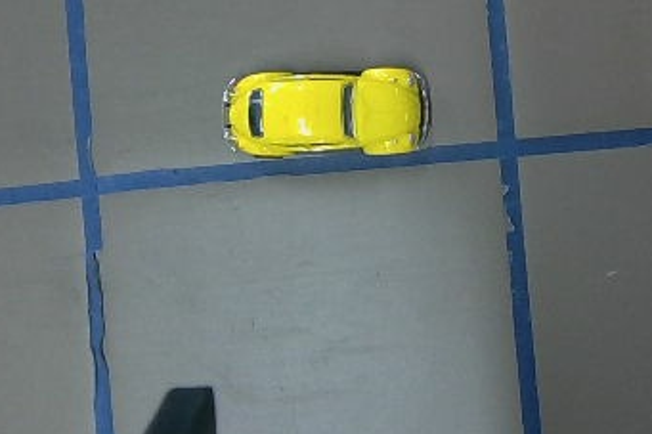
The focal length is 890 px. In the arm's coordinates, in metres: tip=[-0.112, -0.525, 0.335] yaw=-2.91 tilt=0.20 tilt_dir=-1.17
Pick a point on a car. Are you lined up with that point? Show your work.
Car: at (280, 115)
Spot straight below the gripper: (461, 244)
Offset right in the image ≈ -0.094 m
Offset up in the image ≈ 0.073 m
Image right, in the arm's axes = (cos(yaw), sin(yaw)) = (cos(-2.91), sin(-2.91)) = (-0.973, -0.230)
Image up, in the arm's axes = (-sin(yaw), cos(yaw)) = (0.230, -0.973)
Move = offset right · image right + offset up · image up = -0.094 · (-0.973, -0.230) + 0.073 · (0.230, -0.973) = (0.108, -0.049) m
New position = tip + move = (-0.112, -0.525) + (0.108, -0.049) = (-0.004, -0.574) m
Distance to move = √(0.108² + (-0.049)²) = 0.119 m
Lined up (within 0.02 m)? 0.119 ≥ 0.02, so no
